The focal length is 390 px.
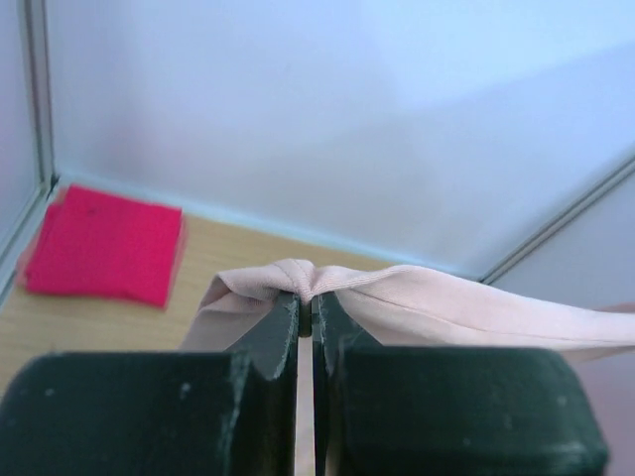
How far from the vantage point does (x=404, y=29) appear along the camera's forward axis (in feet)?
2.153

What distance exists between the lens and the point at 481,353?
34 mm

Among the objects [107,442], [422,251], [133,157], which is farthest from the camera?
[422,251]

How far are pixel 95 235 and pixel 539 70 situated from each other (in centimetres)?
88.7

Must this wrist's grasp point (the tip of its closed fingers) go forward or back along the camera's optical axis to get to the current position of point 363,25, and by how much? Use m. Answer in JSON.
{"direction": "forward", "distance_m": 0.499}

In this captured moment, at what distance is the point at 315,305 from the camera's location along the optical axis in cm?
11.8

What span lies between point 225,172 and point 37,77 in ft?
1.195

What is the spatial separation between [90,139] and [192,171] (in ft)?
0.675

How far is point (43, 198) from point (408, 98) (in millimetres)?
774

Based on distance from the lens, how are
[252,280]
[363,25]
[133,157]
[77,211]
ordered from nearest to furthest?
1. [252,280]
2. [363,25]
3. [77,211]
4. [133,157]

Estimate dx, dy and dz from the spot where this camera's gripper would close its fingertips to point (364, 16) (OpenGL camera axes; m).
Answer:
(0.080, 0.388, -0.489)

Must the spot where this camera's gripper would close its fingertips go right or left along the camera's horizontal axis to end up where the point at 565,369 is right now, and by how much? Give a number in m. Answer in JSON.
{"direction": "right", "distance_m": 0.025}

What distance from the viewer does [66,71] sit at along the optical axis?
677 millimetres

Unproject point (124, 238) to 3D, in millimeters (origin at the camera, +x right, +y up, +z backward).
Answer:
(-370, 3, -738)

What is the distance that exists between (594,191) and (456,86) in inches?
19.64

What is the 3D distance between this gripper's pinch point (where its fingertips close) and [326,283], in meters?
0.014

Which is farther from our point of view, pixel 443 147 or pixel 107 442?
pixel 443 147

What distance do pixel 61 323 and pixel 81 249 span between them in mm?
139

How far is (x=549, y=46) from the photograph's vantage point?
69.0 cm

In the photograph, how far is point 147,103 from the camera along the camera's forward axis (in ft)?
2.396

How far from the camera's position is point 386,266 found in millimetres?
1073

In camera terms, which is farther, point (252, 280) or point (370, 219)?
point (370, 219)

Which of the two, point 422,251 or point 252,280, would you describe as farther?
point 422,251

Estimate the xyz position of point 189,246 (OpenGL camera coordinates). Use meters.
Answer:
(-0.276, -0.013, -0.830)

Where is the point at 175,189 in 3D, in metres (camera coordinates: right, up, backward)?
(-0.327, 0.115, -0.888)

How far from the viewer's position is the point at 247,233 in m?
0.924

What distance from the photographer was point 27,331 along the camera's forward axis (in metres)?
0.599
